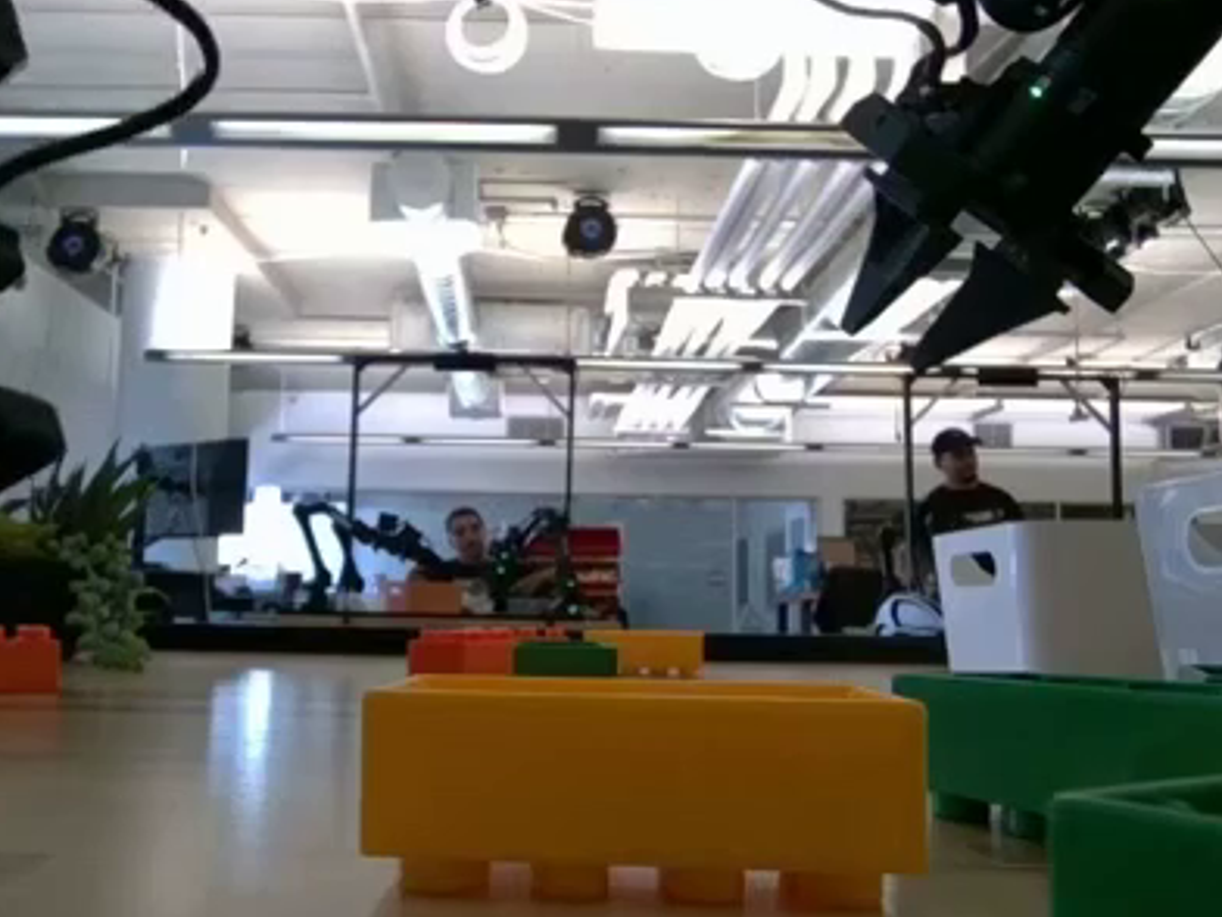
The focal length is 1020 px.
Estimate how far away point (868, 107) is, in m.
0.459
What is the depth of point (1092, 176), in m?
0.468
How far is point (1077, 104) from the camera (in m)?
0.448
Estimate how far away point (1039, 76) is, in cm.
46.4
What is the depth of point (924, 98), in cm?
50.2
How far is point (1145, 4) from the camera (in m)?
0.433
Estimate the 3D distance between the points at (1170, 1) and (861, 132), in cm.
13.2
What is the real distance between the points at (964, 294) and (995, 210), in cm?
6.8
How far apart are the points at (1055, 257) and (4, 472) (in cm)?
50.0
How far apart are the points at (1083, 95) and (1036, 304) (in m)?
0.102
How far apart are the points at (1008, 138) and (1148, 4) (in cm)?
7.1
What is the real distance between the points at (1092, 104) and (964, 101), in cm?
7.2
